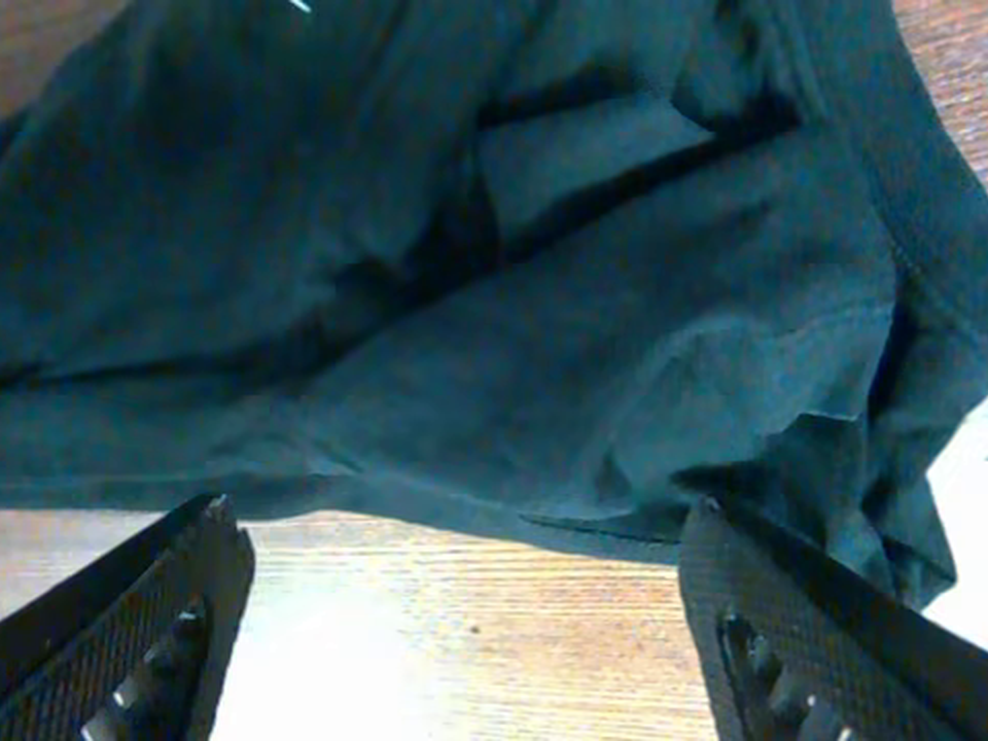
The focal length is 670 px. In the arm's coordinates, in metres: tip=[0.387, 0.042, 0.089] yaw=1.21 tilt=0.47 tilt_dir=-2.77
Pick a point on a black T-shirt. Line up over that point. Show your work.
Black T-shirt: at (268, 188)
Spot straight below the gripper: (557, 489)
Offset right in the image ≈ -0.087 m
Offset up in the image ≈ 0.078 m
Image right, in the arm's axes = (cos(yaw), sin(yaw)) = (cos(1.21), sin(1.21)) = (0.353, 0.936)
Image up, in the arm's axes = (-sin(yaw), cos(yaw)) = (-0.936, 0.353)
Move = offset right · image right + offset up · image up = -0.087 · (0.353, 0.936) + 0.078 · (-0.936, 0.353) = (-0.104, -0.054) m
New position = tip + move = (0.387, 0.042) + (-0.104, -0.054) = (0.283, -0.012) m
Length of the move = √((-0.104)² + (-0.054)²) = 0.117 m
Lined up before moving (within 0.02 m)? 0.117 ≥ 0.02, so no
